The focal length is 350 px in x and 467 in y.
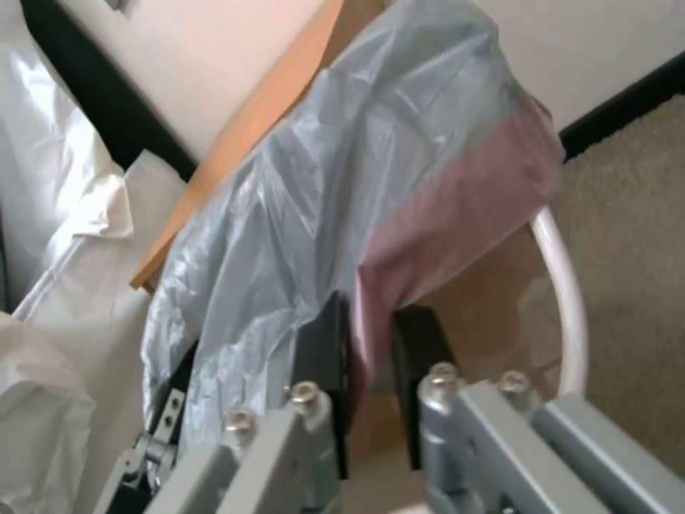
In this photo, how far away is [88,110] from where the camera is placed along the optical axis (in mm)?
647

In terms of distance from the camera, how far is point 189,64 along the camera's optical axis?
2.160 ft

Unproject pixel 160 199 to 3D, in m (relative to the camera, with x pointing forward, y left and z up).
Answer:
(0.669, 0.355, 0.087)

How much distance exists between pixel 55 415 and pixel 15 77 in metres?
0.464

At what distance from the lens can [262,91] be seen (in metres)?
0.545

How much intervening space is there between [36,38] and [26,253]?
294 millimetres

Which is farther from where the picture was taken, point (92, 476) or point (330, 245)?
point (92, 476)

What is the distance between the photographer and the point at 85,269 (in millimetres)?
529

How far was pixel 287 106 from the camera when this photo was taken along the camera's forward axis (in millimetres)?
304

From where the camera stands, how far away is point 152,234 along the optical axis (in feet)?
2.019

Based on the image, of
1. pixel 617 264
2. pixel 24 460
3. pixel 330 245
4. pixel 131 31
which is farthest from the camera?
pixel 131 31

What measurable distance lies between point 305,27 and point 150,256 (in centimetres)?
36.5

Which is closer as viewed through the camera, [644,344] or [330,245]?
[330,245]

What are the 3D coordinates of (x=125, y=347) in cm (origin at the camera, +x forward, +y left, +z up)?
(52.2, 33.1, -10.1)

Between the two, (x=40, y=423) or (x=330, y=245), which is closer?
(x=330, y=245)

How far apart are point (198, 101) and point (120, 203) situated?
22.2cm

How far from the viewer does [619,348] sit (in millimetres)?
448

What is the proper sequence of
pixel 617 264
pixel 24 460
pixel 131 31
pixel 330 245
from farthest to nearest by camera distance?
1. pixel 131 31
2. pixel 617 264
3. pixel 24 460
4. pixel 330 245

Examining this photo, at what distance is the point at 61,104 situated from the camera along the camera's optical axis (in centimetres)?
59.3

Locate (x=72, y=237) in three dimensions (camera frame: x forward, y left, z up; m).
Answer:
(0.546, 0.432, 0.026)

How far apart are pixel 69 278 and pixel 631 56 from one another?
899mm

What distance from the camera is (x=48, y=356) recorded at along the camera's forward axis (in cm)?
40.0

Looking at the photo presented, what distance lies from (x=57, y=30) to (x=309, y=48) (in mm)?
548
